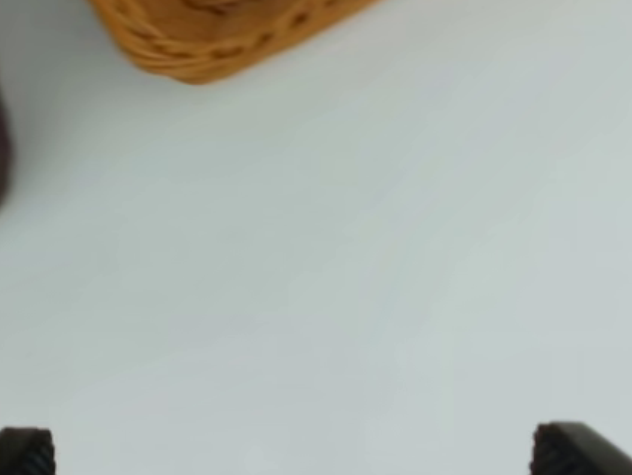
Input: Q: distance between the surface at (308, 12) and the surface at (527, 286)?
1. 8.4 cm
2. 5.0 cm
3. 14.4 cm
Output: 3
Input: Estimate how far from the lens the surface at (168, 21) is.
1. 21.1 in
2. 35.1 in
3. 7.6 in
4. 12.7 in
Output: 4
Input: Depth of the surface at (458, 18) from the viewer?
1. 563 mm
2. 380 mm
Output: 2
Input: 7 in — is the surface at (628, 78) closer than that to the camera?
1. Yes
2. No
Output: 2
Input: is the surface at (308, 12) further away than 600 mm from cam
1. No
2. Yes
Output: 1
